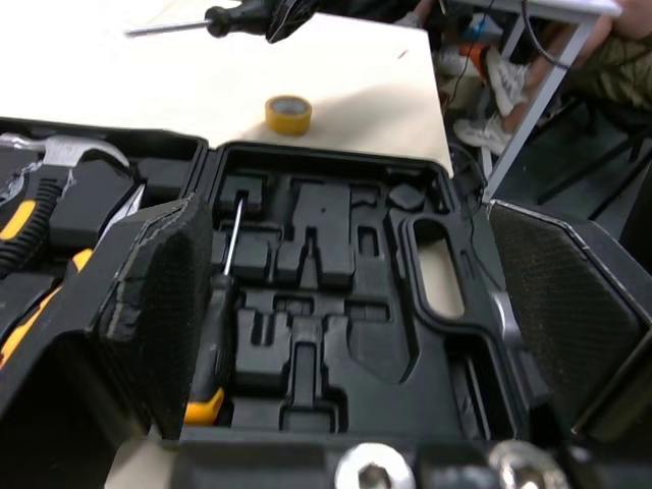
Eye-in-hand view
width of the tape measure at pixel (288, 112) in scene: 4.3cm.
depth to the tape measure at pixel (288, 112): 36.8cm.
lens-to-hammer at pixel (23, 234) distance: 22.9cm.
